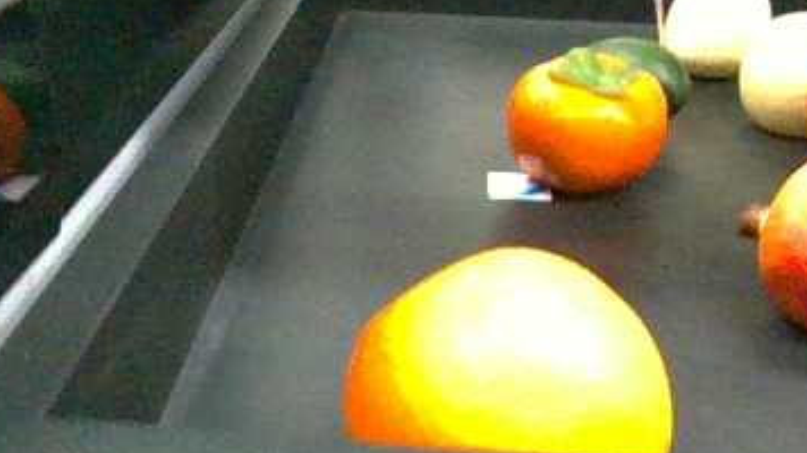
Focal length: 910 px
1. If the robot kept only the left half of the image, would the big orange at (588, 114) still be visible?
No.
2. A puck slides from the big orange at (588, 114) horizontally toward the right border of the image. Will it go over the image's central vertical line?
No.
